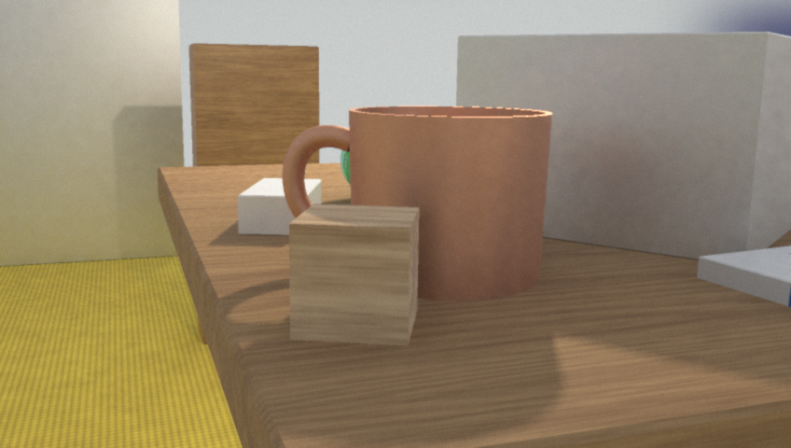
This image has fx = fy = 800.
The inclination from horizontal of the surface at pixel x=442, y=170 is 88 deg.
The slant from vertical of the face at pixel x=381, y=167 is 2 deg.
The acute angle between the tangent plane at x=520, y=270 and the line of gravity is 2 deg.
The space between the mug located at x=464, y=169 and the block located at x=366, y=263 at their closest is 14 mm.
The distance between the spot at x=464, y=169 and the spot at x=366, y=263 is 65 mm.
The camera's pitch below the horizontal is 11 deg.
